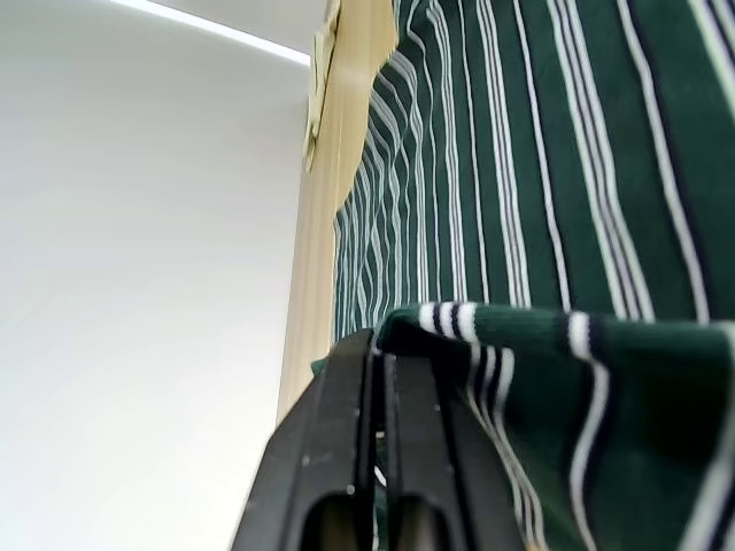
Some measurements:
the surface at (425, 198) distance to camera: 19.5 cm
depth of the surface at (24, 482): 51.5 cm
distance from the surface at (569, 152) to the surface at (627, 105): 1.9 cm
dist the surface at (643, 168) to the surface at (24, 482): 79.7 cm
